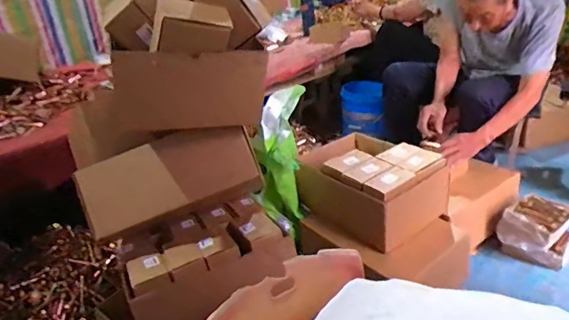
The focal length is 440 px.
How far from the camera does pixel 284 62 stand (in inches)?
68.96

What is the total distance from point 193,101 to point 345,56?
3.790 ft

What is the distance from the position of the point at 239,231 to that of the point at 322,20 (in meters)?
1.38

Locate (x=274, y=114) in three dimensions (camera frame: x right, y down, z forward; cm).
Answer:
(-2.8, -12.8, 123.9)

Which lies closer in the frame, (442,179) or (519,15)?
(442,179)

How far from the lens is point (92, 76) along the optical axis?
176.0cm

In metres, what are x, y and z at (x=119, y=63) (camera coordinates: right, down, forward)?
(-0.309, -0.182, 0.824)

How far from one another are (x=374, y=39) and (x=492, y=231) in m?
1.10

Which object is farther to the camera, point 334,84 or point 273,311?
point 334,84

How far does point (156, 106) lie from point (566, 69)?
208.4 cm

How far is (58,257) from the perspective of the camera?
4.312ft

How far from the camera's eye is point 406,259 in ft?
3.55

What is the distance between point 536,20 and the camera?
132.4 centimetres

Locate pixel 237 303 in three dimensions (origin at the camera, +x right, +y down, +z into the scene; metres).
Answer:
(-0.070, 0.215, 0.657)

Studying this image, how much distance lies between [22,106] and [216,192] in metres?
1.01

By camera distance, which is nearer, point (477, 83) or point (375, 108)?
point (477, 83)

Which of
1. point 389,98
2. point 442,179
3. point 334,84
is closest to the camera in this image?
point 442,179

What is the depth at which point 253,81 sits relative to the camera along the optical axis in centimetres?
113.1

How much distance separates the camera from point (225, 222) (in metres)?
1.06

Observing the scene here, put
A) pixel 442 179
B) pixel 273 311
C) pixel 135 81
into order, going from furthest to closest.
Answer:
pixel 442 179, pixel 135 81, pixel 273 311

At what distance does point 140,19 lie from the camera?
3.097ft

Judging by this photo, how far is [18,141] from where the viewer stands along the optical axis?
53.70 inches

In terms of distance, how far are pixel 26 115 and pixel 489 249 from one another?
159.4 cm
